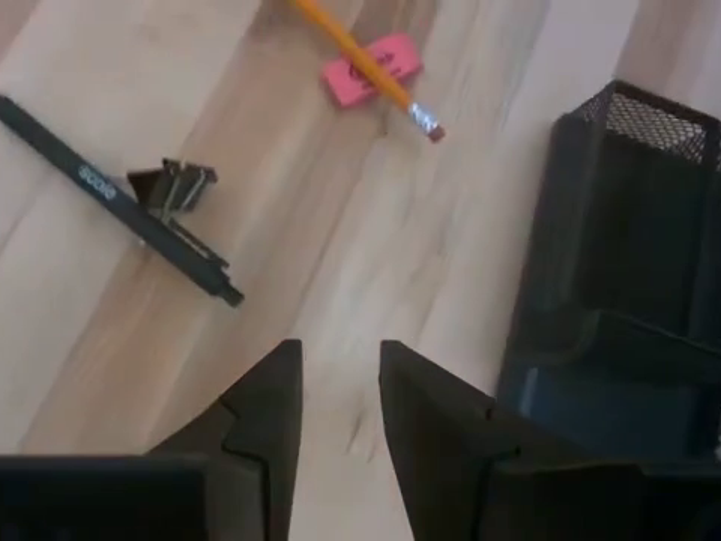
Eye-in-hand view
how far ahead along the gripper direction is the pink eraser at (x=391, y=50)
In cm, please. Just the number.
15.5
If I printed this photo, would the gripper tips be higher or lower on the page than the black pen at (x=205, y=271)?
lower
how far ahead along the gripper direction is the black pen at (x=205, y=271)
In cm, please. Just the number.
7.3
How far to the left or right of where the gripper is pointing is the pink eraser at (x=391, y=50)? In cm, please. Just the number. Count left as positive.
-3.5
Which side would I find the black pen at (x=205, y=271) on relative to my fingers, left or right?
left
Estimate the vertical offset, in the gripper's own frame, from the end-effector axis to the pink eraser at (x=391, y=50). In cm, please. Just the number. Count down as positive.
-7.4
